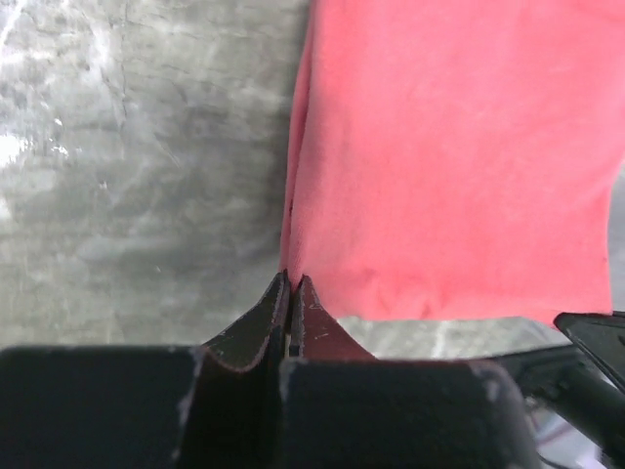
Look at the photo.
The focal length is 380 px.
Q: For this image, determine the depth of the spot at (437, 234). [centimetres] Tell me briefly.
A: That's 22.1 cm.
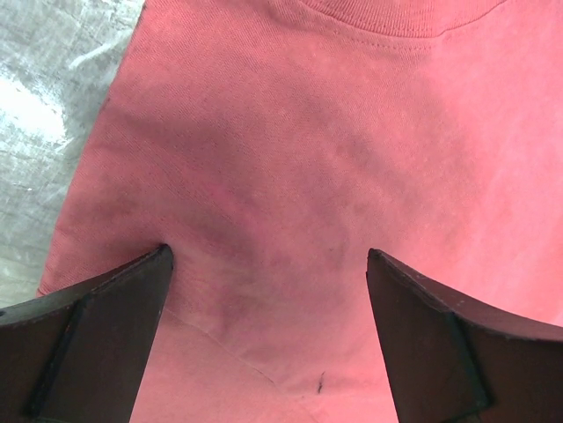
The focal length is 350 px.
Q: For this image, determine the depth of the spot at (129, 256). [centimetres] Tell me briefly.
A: That's 14.7 cm.
